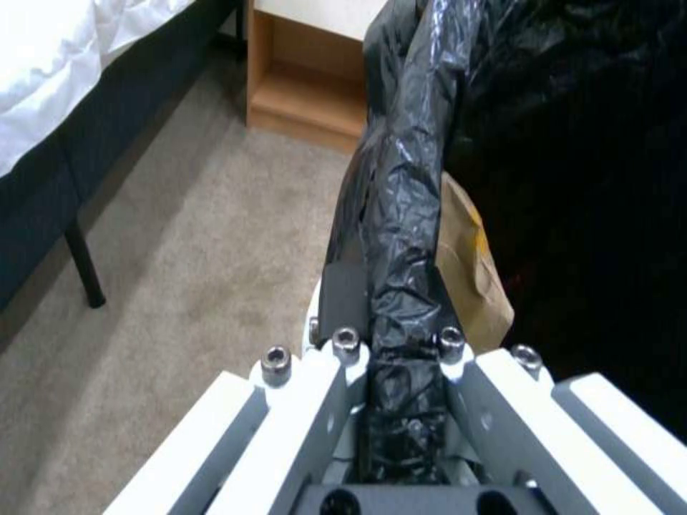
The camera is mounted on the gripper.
Prompt: In this picture, how far from the camera is the spot at pixel <334, 179>?
Response: approximately 1.018 m

Prompt: Find out if the spot at pixel <209, 219> is farther than 1 m from the camera
Return a boolean.
Response: false

Prompt: depth from camera for the spot at pixel <159, 191>
Response: approximately 0.842 m

Prompt: Which lies at the greater depth: the spot at pixel <109, 353> or the spot at pixel <287, 282>?
Response: the spot at pixel <287, 282>

